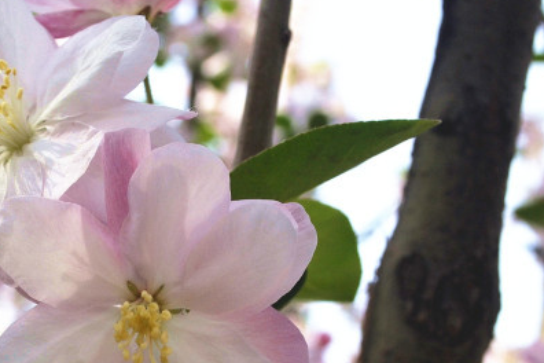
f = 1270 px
The flower petal @ [172, 209] lies at a distance from the flower cluster @ [98, 222] of about 1.1 cm.
